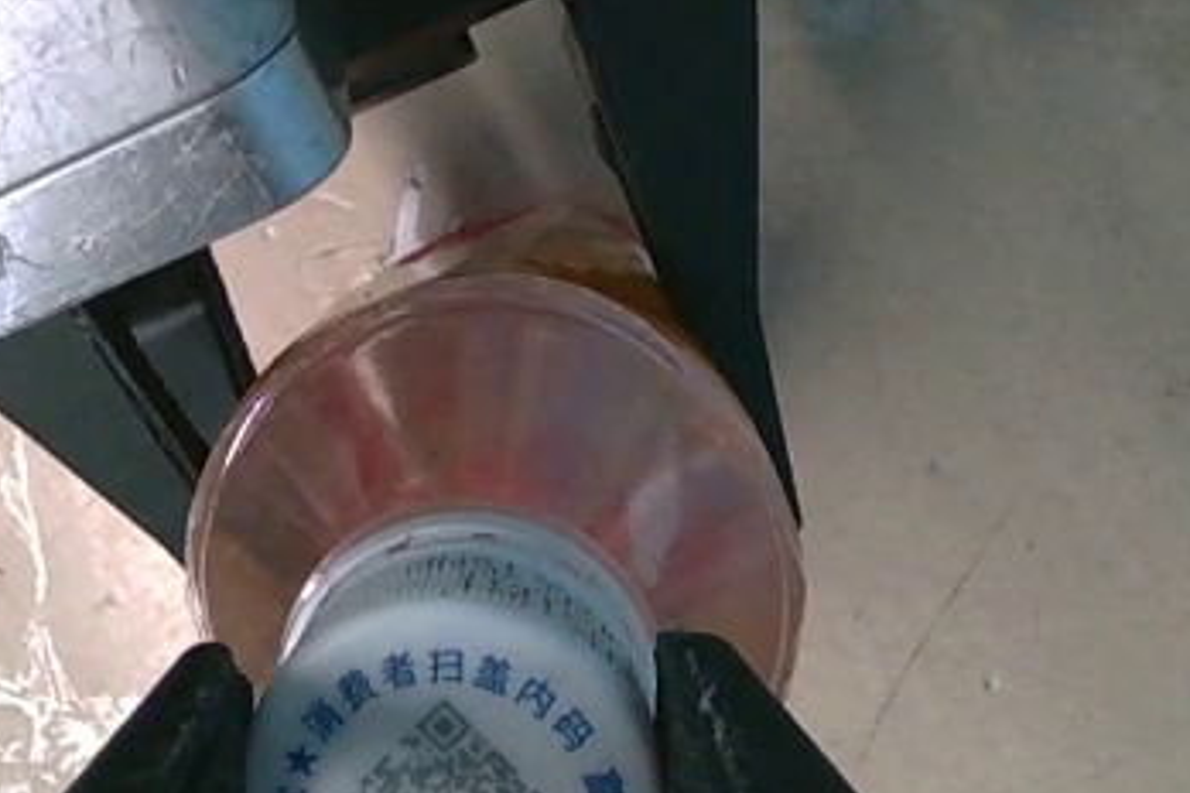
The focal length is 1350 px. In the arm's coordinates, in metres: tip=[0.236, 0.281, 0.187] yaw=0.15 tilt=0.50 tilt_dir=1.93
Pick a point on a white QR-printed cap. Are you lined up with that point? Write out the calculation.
White QR-printed cap: pixel (456, 757)
Spot straight below the gripper: (459, 708)
Error right in the picture ≈ 0.001 m
Error up in the picture ≈ 0.000 m
Picture right, in the arm's axes = (cos(yaw), sin(yaw)) = (cos(0.15), sin(0.15)) = (0.989, 0.149)
Picture up, in the arm's axes = (-sin(yaw), cos(yaw)) = (-0.149, 0.989)
Move = error right × picture right + error up × picture up = 0.001 × (0.989, 0.149) + 0.000 × (-0.149, 0.989) = (0.001, 0.000) m
New position = tip + move = (0.236, 0.281) + (0.001, 0.000) = (0.237, 0.281) m
Distance to move = √(0.001² + 0.000²) = 0.001 m
Lined up (within 0.02 m)? 0.001 < 0.02, so yes
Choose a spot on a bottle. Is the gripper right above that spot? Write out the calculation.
Bottle: pixel (524, 473)
Spot straight below the gripper: (459, 708)
Error right in the picture ≈ 0.003 m
Error up in the picture ≈ 0.013 m
Picture right, in the arm's axes = (cos(yaw), sin(yaw)) = (cos(0.15), sin(0.15)) = (0.989, 0.149)
Picture up, in the arm's axes = (-sin(yaw), cos(yaw)) = (-0.149, 0.989)
Move = error right × picture right + error up × picture up = 0.003 × (0.989, 0.149) + 0.013 × (-0.149, 0.989) = (0.001, 0.013) m
New position = tip + move = (0.236, 0.281) + (0.001, 0.013) = (0.237, 0.294) m
Distance to move = √(0.001² + 0.013²) = 0.013 m
Lined up (within 0.02 m)? 0.013 < 0.02, so yes
